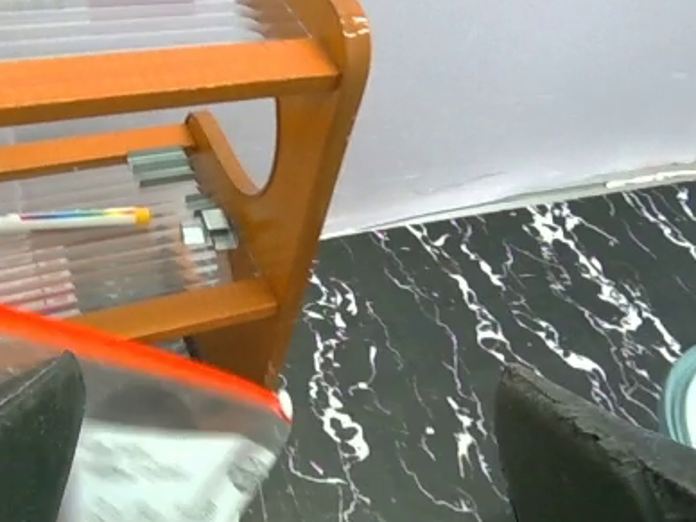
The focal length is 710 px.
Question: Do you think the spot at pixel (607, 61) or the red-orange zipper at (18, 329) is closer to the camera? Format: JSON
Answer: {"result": "red-orange zipper at (18, 329)"}

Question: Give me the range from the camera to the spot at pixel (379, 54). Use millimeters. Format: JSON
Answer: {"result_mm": 532}

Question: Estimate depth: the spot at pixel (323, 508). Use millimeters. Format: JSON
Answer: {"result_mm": 445}

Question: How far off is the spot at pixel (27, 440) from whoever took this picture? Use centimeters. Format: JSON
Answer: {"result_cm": 11.7}

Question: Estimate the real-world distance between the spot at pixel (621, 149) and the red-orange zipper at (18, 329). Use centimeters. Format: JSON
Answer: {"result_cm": 65.6}

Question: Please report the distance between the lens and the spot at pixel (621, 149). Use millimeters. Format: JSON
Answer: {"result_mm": 763}

